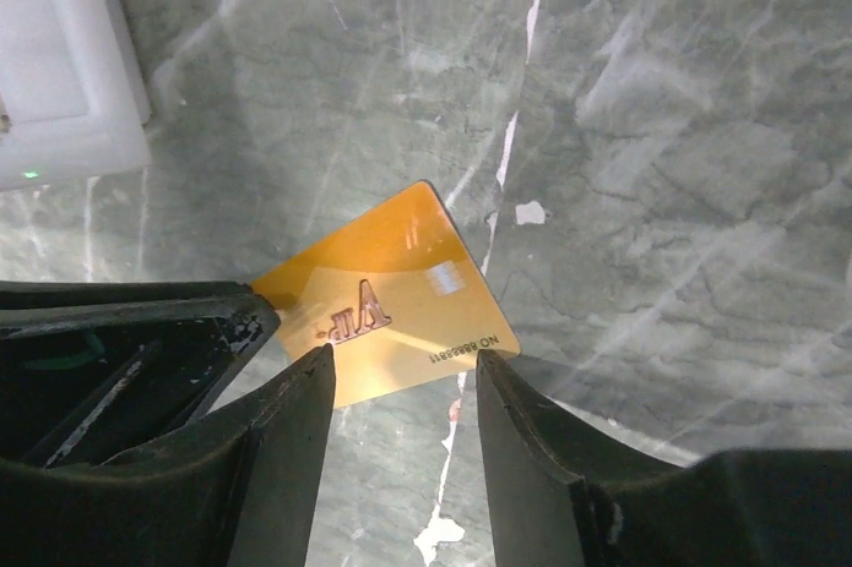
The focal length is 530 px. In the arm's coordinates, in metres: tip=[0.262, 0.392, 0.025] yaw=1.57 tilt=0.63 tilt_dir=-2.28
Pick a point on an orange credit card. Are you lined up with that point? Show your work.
Orange credit card: pixel (380, 293)
Spot straight below the gripper: (425, 337)
Offset right in the picture ≈ -0.015 m
Offset up in the picture ≈ 0.012 m
Picture right, in the arm's axes = (cos(yaw), sin(yaw)) = (cos(1.57), sin(1.57)) = (0.001, 1.000)
Picture up, in the arm's axes = (-sin(yaw), cos(yaw)) = (-1.000, 0.001)
Move = offset right × picture right + offset up × picture up = -0.015 × (0.001, 1.000) + 0.012 × (-1.000, 0.001) = (-0.012, -0.015) m
New position = tip + move = (0.262, 0.392) + (-0.012, -0.015) = (0.250, 0.377) m
Distance to move = √((-0.012)² + (-0.015)²) = 0.019 m
Lined up (within 0.02 m)? 0.019 < 0.02, so yes
